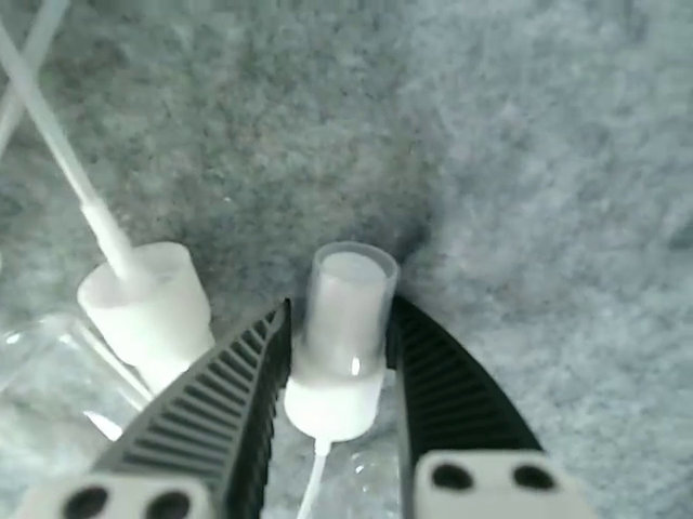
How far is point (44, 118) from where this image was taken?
9.9 cm

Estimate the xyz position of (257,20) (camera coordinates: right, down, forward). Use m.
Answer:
(-0.017, -0.046, 0.093)

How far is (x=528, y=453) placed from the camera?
7.8 cm

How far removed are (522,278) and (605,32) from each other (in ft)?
0.182

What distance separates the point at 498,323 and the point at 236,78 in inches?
3.40

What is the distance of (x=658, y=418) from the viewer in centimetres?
14.8

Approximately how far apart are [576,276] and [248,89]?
8.9cm

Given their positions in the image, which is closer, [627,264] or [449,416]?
[449,416]

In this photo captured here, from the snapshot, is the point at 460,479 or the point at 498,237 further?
the point at 498,237

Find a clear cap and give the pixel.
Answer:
[345, 314]

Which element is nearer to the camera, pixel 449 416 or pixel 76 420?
pixel 449 416

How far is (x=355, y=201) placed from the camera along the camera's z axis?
0.111 meters

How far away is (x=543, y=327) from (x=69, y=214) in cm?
11.8

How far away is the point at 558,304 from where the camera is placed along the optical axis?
12.5cm

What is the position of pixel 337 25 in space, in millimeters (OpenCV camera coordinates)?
(-2, -45, 93)

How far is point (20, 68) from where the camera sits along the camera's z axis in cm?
9.4

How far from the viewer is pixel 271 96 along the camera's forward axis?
100 mm

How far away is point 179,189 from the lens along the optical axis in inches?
4.28
